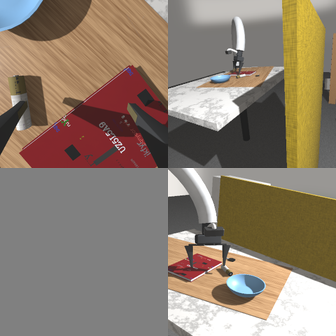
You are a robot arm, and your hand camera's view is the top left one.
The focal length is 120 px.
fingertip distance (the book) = 2 inches
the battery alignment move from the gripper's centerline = Left: 3 inches / up: 0 inches
